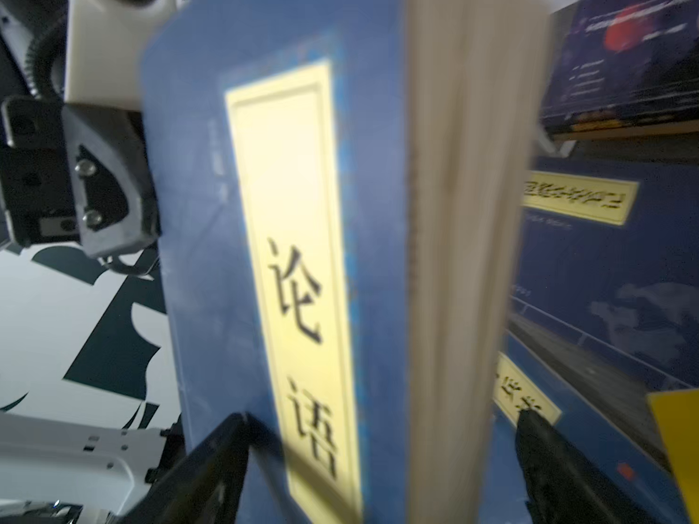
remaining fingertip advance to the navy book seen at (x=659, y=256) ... 11.5 centimeters
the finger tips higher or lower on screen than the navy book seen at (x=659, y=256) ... lower
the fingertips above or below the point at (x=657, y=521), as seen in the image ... above
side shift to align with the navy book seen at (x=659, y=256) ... right by 18.0 centimeters
